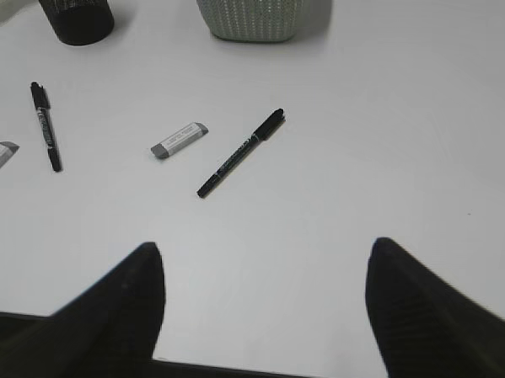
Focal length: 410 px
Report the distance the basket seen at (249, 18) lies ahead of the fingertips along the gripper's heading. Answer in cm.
43.8 cm from the fingertips.
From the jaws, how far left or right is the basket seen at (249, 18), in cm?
From here, 1.3 cm left.
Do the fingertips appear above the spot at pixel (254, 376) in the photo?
Yes.
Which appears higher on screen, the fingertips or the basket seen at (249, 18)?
In the photo, the basket seen at (249, 18) appears higher than the fingertips.
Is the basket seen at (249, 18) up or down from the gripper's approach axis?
You'd move up.
